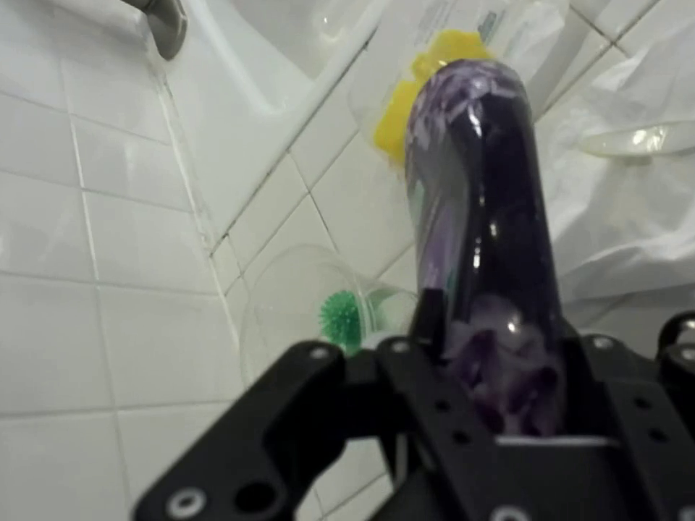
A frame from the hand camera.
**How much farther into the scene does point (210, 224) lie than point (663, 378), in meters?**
0.454 metres farther.

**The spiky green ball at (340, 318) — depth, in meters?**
0.345 metres.

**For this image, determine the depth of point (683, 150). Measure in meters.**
0.236 metres or so.

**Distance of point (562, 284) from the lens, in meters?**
The depth is 0.260 metres.

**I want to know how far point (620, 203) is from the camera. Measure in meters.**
Looks like 0.252 metres.

